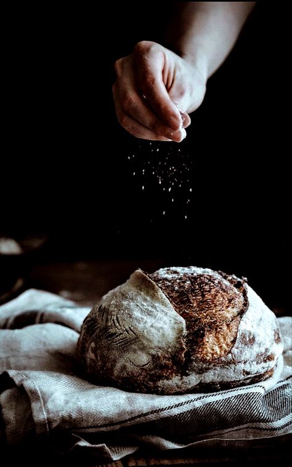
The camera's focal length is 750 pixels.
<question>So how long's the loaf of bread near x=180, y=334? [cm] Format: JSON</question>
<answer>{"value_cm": 21.5}</answer>
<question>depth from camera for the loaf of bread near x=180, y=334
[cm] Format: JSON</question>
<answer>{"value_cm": 80.2}</answer>
